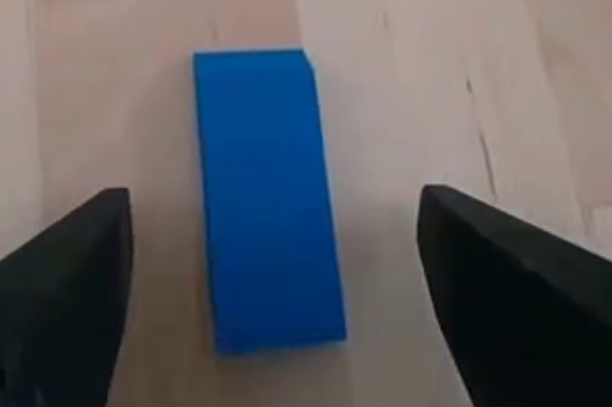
tiny blue block (x, y) - (x=265, y=197)
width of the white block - Not in frame
